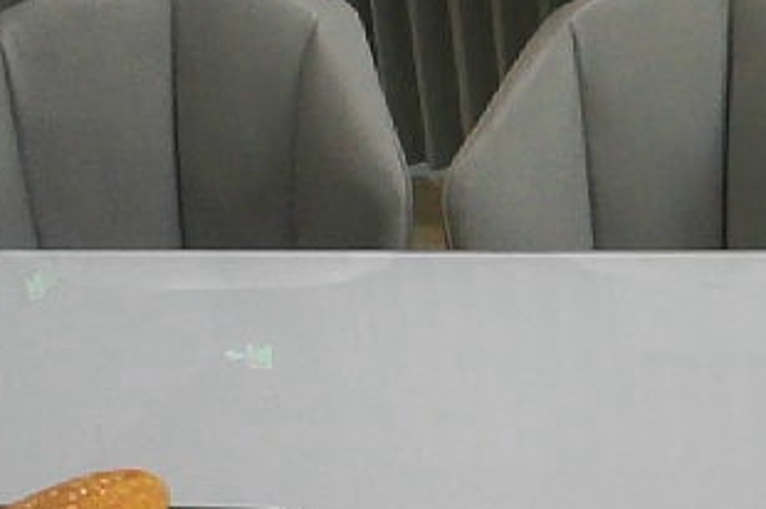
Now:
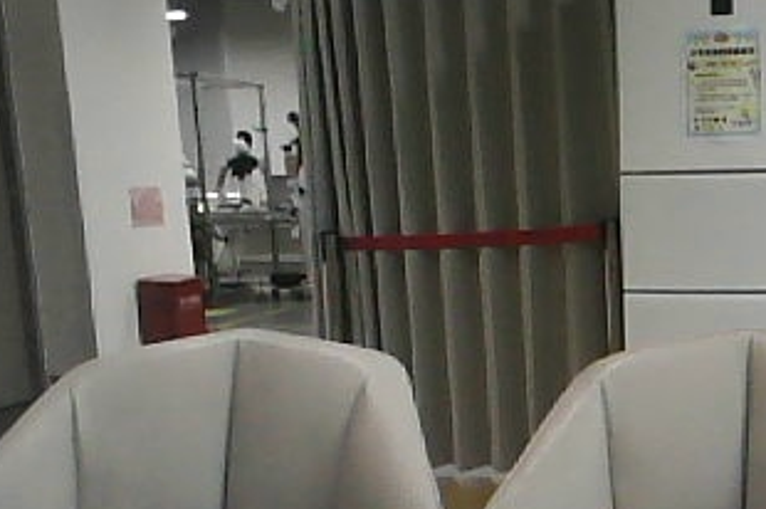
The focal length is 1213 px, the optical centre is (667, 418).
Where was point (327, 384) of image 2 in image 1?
[275, 27]
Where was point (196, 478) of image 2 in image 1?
[143, 132]
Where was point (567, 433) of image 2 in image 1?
[536, 81]
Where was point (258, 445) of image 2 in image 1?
[206, 96]
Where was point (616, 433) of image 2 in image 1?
[589, 81]
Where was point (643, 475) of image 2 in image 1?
[619, 128]
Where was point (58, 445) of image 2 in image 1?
out of view
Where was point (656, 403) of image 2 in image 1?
[631, 49]
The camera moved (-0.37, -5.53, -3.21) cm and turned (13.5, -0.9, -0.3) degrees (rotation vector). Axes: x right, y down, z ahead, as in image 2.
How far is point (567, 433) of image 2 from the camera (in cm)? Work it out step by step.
Same point in image 1: (536, 81)
Lens distortion: small
Without the rotation = (536, 81) rotated by (-13.5, 0.9, 0.3) degrees = (561, 375)
Parallax in y = 375 - 433 = -58 px
Pixels from centre = 375 - 418 = -43 px
Depth = (focal length · move down - pixels from centre · move ahead) / parallax = (1213 · (-5.53) - (-43) · (-3.21)) / (-58) = (-6707.89 - 138.03) / (-58) = -6845.92 / (-58) = 118.0 cm
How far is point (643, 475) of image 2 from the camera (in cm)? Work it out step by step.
Same point in image 1: (619, 128)
Lens distortion: small
Without the rotation = (619, 128) rotated by (-13.5, 0.9, 0.3) degrees = (640, 419)
Parallax in y = 419 - 475 = -56 px
Pixels from centre = 419 - 418 = 1 px
Depth = (focal length · move down - pixels from centre · move ahead) / parallax = (1213 · (-5.53) - 1 · (-3.21)) / (-56) = (-6707.89 - (-3.21)) / (-56) = -6704.68 / (-56) = 119.7 cm
